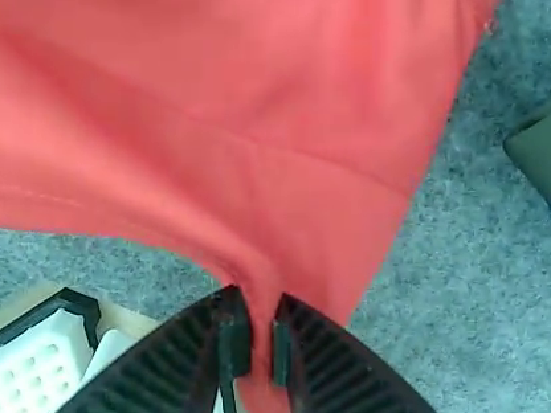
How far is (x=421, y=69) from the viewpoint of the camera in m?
0.171

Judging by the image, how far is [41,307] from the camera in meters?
0.231

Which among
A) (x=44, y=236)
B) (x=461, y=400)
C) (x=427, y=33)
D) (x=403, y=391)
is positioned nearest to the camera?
(x=403, y=391)

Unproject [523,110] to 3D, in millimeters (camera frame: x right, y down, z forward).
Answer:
(82, -32, 195)

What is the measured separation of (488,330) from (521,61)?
0.104 m

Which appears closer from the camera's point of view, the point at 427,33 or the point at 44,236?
the point at 427,33

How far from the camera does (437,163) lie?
20.3cm

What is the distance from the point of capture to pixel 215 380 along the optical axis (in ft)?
0.378

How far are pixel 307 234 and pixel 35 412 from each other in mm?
137

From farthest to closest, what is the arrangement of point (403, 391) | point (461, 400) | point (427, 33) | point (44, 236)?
point (461, 400), point (44, 236), point (427, 33), point (403, 391)

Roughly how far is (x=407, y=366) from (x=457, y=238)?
59 mm

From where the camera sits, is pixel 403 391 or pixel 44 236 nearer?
pixel 403 391

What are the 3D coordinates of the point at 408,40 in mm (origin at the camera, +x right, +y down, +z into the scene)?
(38, -47, 169)

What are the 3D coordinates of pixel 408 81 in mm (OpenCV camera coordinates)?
(39, -36, 172)

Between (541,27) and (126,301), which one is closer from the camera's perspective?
(541,27)

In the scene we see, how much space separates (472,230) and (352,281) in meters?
0.059

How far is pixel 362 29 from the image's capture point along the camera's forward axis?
6.76 inches

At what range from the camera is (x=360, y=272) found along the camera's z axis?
0.182 metres

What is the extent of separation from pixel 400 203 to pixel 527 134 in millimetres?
41

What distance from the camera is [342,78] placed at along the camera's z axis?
17.5cm

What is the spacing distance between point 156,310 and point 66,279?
0.114 ft

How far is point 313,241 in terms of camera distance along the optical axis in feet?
0.575

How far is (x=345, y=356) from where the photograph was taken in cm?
11.1
